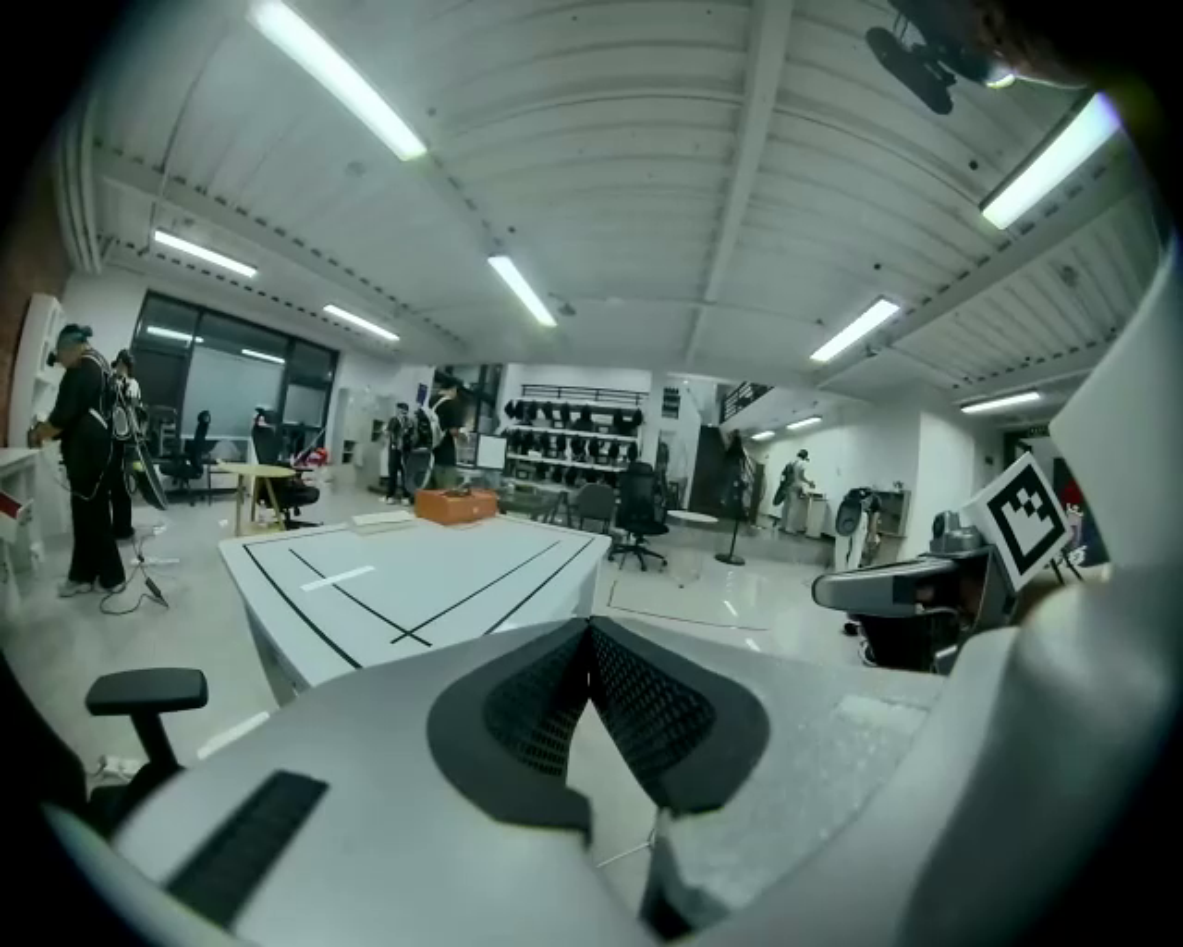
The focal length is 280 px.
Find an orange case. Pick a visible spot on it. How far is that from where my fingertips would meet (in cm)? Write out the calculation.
Where the fingertips would meet: at (610, 606), depth ≈ 11.0 cm
Orange case: at (433, 504), depth ≈ 77.7 cm
Ahead = object depth - fingertip depth = 77.7 - 11.0 = 66.7 cm
Right of the fingertips ≈ -48.3 cm
Down from the fingertips ≈ 2.6 cm
Straight-line distance = sqrt(ahead^2 + right^2 + down^2) = sqrt(66.7^2 + (-48.3)^2 + 2.6^2) = 82.4 cm
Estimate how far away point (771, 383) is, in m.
3.70
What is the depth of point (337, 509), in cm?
296.7
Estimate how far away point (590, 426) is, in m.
3.81
